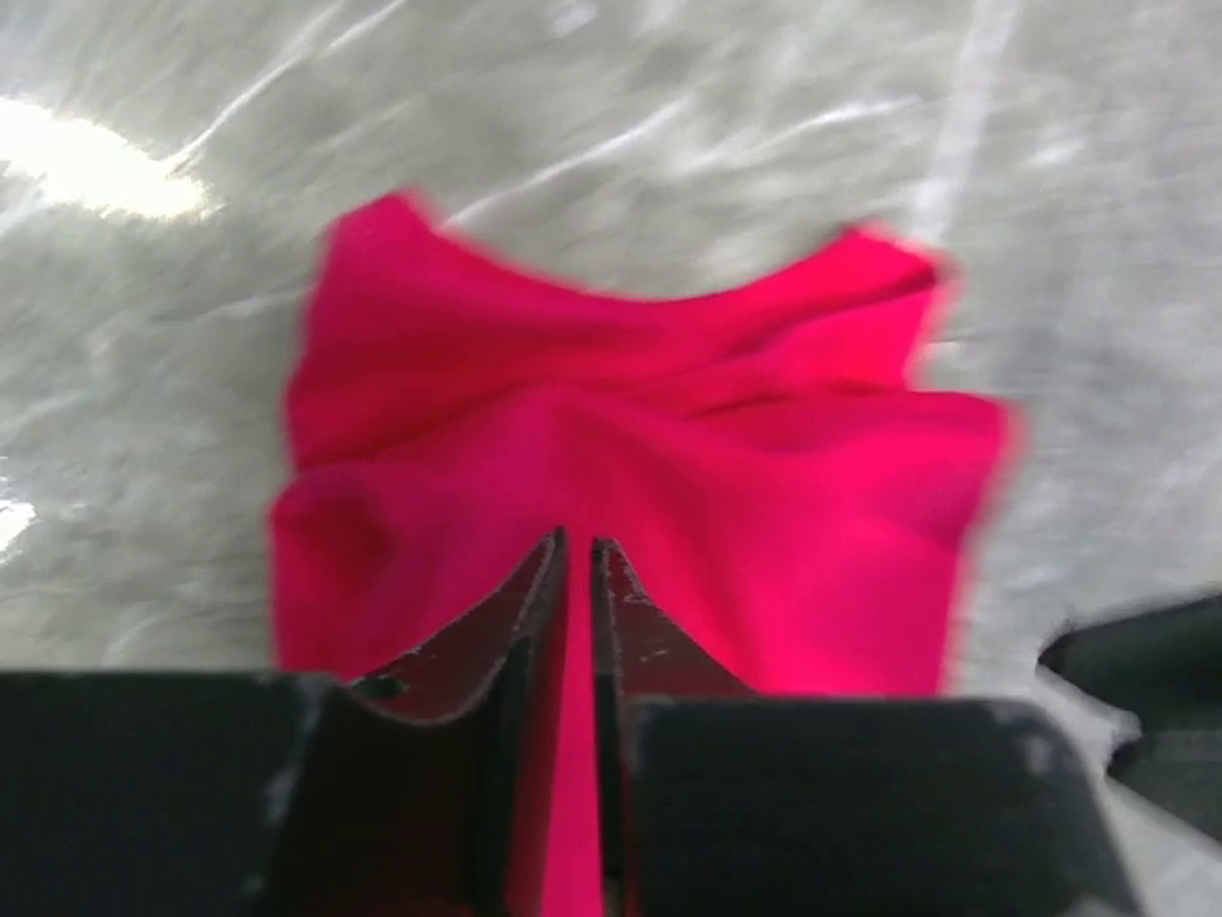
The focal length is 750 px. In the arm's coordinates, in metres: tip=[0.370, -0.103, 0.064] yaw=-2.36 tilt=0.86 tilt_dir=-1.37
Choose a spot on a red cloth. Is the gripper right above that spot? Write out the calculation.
Red cloth: pixel (791, 497)
Going straight down, the gripper lands at: (513, 516)
Error right in the image ≈ 0.083 m
Error up in the image ≈ -0.005 m (measured in the arm's xy plane; from this camera angle, the point appears above the landing spot)
Image right, in the arm's axes = (cos(yaw), sin(yaw)) = (cos(-2.36), sin(-2.36)) = (-0.710, -0.704)
Image up, in the arm's axes = (-sin(yaw), cos(yaw)) = (0.704, -0.710)
Move = error right × image right + error up × image up = 0.083 × (-0.710, -0.704) + (-0.005) × (0.704, -0.710) = (-0.062, -0.055) m
Goal = tip + move = (0.370, -0.103) + (-0.062, -0.055) = (0.308, -0.158) m
Distance to move = √((-0.062)² + (-0.055)²) = 0.083 m
Lined up (within 0.02 m)? 0.083 ≥ 0.02, so no
